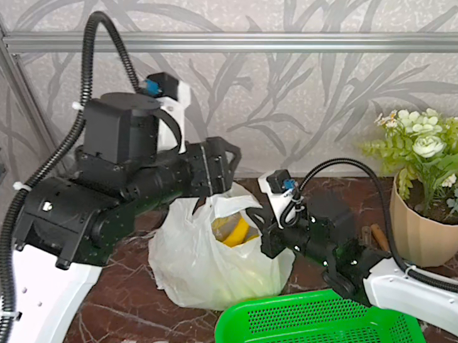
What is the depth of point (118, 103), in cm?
43.3
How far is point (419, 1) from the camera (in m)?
0.921
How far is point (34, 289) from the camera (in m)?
0.394
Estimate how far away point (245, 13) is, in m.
0.939
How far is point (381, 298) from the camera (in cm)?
64.3
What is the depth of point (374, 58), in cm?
102.1
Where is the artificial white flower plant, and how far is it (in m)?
(429, 153), 0.857 m
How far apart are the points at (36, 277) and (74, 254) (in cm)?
4.3
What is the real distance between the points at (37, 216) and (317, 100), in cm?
81.4
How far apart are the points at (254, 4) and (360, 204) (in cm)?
53.4
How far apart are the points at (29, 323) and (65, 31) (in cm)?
76.7
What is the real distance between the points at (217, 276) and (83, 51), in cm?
53.1
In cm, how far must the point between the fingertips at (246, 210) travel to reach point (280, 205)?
11.2
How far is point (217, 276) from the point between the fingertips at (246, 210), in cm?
14.1
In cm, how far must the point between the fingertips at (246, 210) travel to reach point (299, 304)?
21.2
